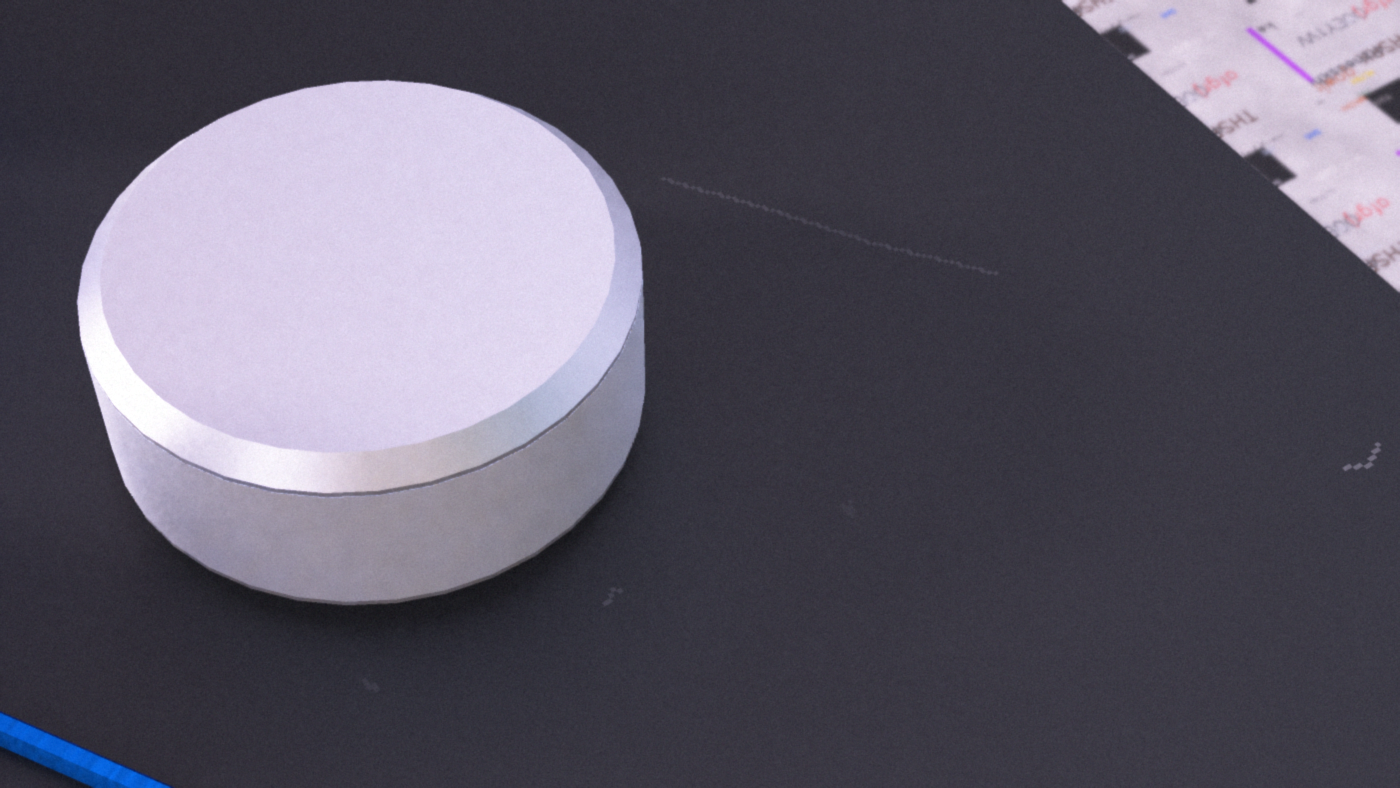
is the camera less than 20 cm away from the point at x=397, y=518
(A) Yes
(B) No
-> (B)
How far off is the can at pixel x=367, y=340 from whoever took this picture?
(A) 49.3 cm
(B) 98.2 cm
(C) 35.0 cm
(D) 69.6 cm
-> (C)
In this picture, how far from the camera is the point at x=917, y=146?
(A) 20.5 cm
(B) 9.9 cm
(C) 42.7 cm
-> (C)
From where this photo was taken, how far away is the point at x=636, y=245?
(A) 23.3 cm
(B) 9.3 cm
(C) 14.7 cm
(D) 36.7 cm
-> (D)
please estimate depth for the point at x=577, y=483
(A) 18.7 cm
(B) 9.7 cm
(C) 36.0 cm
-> (C)
